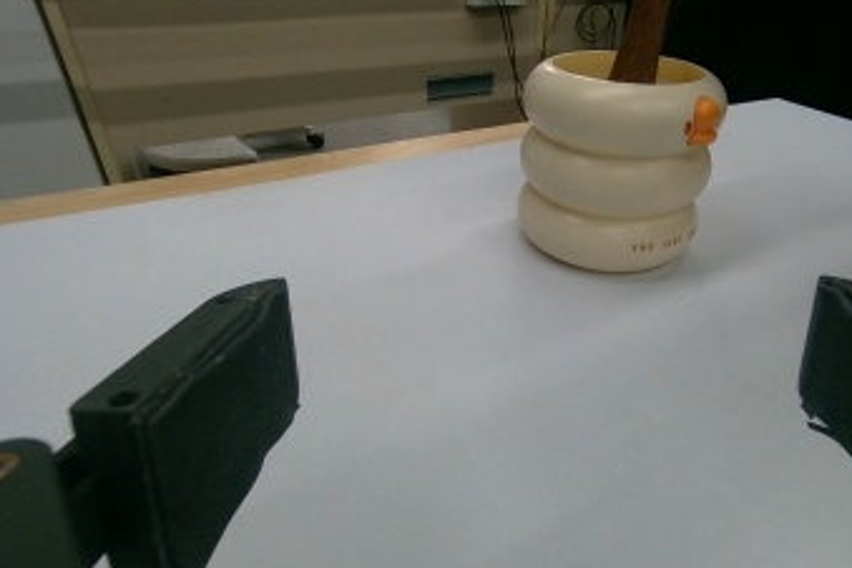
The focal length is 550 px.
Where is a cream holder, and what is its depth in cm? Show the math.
Pixel: (614, 154)
Edges: (520, 150), (710, 173)
Size in the image = √((710 - 520)² + (173 - 150)²) = 191 px
True size ≈ 9.7 cm
Depth = focal length · true size / size in the image = 550 · 9.7 / 191 = 27.9 cm
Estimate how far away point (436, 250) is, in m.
0.310
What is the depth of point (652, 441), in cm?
19.9
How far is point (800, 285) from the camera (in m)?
0.292
